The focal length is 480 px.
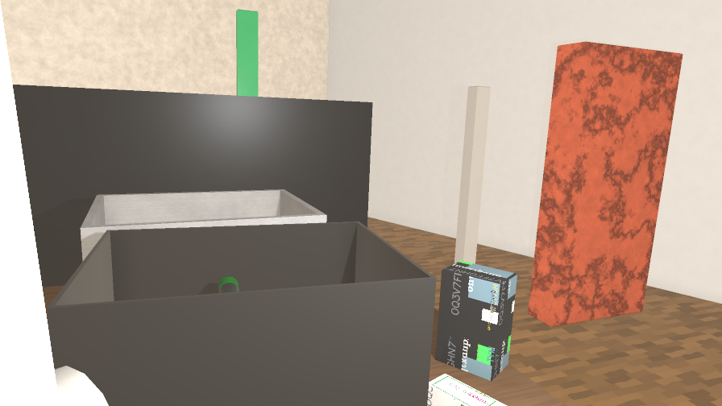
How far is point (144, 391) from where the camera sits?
486 millimetres

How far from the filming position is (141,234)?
734 millimetres

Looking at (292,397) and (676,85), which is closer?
(292,397)

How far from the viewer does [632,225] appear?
8.116 ft

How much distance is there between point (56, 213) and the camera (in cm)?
109.4

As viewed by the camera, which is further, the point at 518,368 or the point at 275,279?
the point at 518,368

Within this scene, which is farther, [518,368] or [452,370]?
[518,368]

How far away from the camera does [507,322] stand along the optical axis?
77.8cm

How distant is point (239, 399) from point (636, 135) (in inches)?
95.67

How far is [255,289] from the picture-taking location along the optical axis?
80.7cm

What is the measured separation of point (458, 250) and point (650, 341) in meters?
1.008

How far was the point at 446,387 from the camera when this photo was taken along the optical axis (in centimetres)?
66.8

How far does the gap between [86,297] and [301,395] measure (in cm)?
28.1

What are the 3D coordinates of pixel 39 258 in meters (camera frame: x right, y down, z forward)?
(-0.737, 0.127, 1.099)

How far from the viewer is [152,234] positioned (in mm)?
740

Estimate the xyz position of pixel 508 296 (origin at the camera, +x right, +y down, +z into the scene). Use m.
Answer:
(0.236, 0.149, 0.765)

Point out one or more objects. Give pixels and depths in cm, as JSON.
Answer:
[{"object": "box", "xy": [475, 318], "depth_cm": 76.2}]

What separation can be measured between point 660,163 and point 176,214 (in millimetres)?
2414
